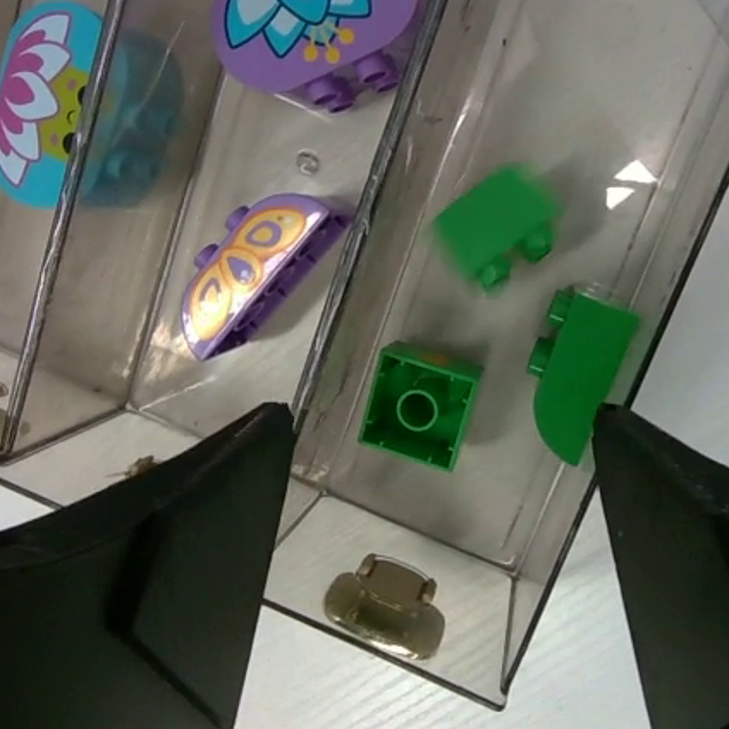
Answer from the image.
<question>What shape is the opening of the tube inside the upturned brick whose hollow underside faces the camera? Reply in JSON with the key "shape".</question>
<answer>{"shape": "circle"}</answer>
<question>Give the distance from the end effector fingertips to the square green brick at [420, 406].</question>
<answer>6.4cm</answer>
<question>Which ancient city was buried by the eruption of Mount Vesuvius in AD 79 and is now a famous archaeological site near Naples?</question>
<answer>It was Pompeii.</answer>
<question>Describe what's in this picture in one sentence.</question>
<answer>Two black gripper fingers reach over a clear divided container holding green toy bricks in one section and purple and blue decorated bricks in others, with a gold-coloured metal clasp at the front.</answer>
